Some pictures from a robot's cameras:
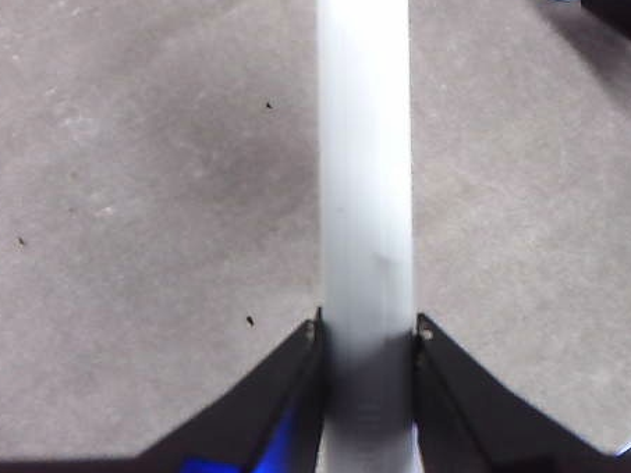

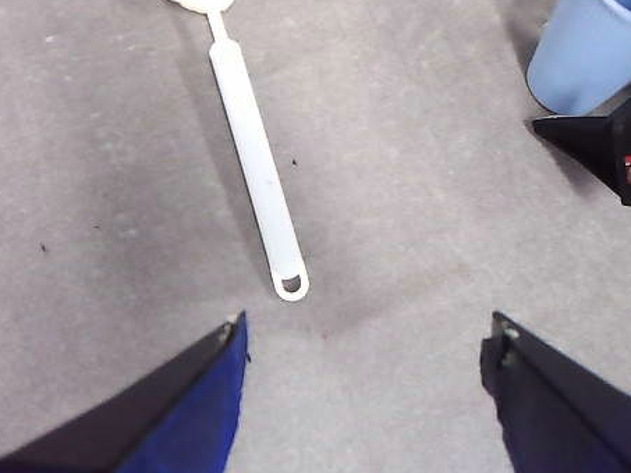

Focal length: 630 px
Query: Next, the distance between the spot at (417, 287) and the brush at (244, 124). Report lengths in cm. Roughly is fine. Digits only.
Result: 14
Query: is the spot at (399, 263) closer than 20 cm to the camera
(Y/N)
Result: N
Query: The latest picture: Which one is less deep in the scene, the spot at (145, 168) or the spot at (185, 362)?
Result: spot at (185, 362)
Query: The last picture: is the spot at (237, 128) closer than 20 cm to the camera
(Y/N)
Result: N
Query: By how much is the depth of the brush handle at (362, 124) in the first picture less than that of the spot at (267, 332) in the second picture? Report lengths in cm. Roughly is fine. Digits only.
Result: 24
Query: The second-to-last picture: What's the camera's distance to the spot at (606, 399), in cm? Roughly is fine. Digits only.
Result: 32
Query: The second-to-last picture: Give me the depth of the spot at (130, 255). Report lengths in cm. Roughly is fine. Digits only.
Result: 34
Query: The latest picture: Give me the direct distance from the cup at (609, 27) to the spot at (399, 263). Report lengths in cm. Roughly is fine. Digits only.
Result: 18
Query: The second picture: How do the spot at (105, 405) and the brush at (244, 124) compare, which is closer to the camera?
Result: spot at (105, 405)
